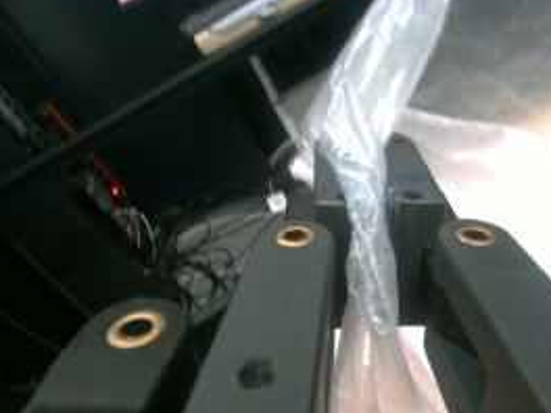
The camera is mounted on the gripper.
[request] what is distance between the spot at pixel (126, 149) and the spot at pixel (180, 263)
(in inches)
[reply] Looks like 19 inches.
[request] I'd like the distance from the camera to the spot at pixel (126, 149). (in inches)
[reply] That's 72 inches.
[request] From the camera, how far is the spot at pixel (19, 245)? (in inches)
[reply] Maybe 46 inches.
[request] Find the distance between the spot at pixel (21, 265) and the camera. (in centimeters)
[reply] About 116 centimeters.
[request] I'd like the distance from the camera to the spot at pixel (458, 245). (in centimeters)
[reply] It's about 7 centimeters away.
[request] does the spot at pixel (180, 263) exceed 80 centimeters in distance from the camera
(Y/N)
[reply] Y
